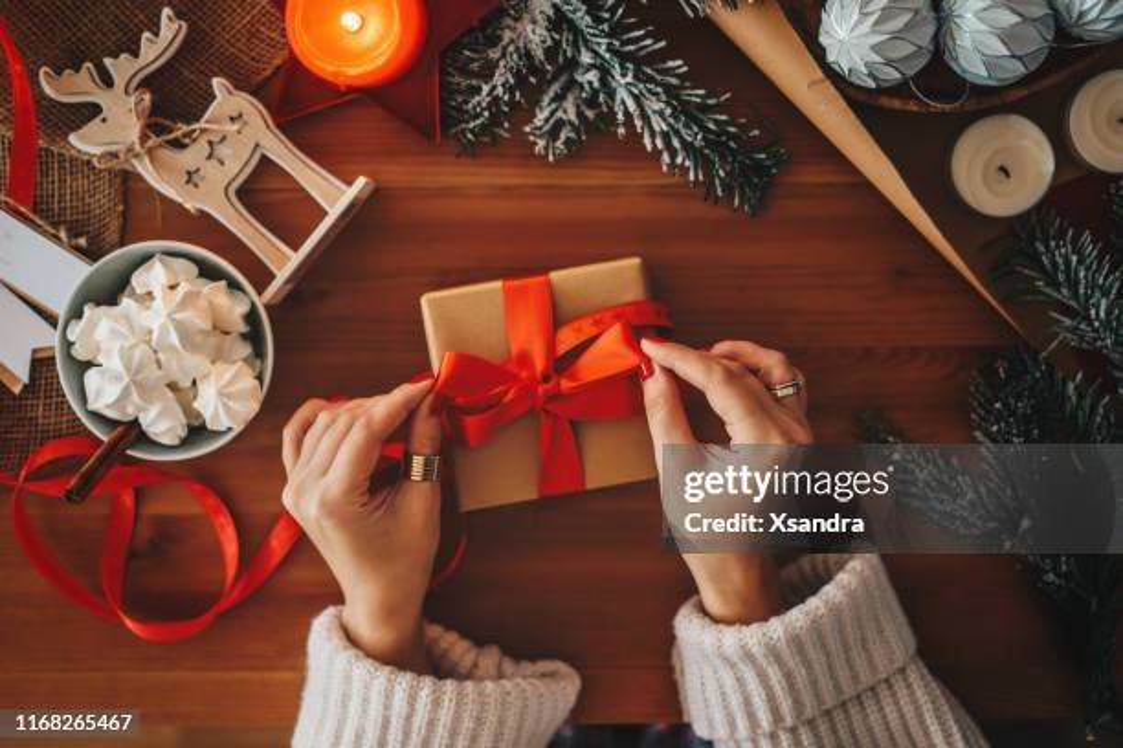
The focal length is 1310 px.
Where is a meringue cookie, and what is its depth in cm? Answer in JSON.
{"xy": [123, 382], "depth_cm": 62.4}
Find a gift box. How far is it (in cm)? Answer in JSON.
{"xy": [544, 382], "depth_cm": 65.2}
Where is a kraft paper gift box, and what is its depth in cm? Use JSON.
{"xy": [520, 437], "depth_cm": 66.7}
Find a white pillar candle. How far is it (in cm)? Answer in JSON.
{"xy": [1002, 165], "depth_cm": 65.1}
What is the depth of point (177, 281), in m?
0.64
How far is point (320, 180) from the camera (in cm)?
68.2
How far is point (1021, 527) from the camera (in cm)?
63.0
